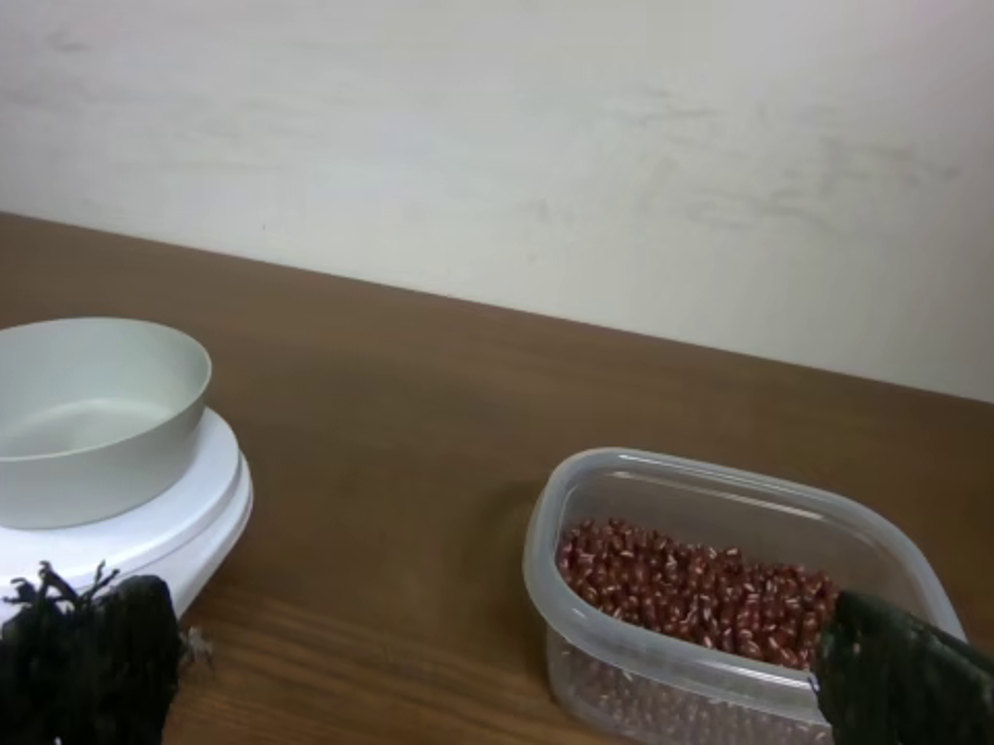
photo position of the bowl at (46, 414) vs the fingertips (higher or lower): higher
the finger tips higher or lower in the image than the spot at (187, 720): higher
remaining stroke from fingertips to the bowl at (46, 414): 22.0 cm
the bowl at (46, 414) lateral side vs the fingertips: left
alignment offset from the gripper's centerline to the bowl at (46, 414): 23.2 cm left / 8.7 cm down
